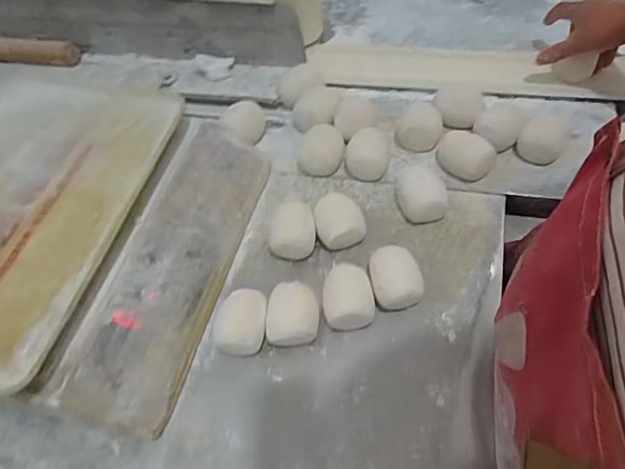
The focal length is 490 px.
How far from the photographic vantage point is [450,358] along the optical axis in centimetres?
46.7

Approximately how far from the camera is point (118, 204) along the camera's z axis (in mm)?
515

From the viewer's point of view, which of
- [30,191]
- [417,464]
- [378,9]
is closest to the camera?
[417,464]

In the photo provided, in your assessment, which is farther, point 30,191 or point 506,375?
point 30,191

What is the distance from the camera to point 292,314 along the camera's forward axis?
1.562 ft

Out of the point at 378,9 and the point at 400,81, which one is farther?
the point at 378,9

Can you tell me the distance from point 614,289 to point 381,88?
48.2 cm

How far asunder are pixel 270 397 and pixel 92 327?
0.557 ft

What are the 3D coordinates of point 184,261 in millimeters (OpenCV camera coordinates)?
(-128, 27, 531)

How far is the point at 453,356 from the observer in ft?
1.535

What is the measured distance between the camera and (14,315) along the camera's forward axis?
459 mm

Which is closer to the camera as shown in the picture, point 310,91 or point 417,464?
point 417,464

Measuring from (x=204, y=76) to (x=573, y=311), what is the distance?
1.951 ft

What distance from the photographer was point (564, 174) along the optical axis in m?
0.551

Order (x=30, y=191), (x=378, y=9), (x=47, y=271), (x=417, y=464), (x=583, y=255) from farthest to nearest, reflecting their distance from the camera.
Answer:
(x=378, y=9)
(x=30, y=191)
(x=47, y=271)
(x=417, y=464)
(x=583, y=255)

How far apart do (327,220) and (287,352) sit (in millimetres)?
146

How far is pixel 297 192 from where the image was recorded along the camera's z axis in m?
0.601

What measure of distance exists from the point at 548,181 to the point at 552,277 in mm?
273

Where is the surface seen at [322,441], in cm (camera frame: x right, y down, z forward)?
(1.1, 18.9, 44.9)

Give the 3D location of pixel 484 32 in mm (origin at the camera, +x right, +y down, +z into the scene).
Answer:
(260, -305, 710)

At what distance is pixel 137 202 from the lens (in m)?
0.521

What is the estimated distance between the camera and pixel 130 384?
0.469 m

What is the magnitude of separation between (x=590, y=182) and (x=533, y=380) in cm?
14.2
